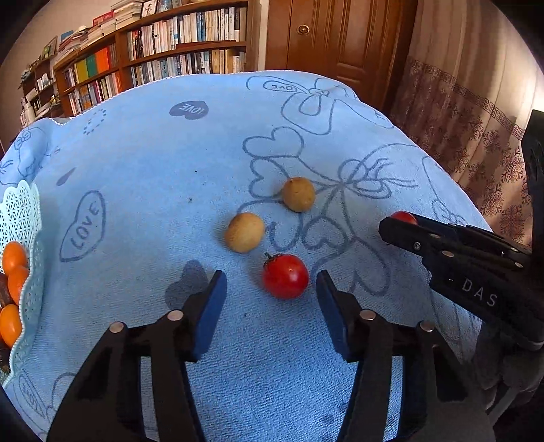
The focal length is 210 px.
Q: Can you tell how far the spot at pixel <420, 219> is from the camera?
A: 139 mm
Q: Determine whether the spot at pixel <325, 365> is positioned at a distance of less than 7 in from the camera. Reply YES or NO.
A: YES
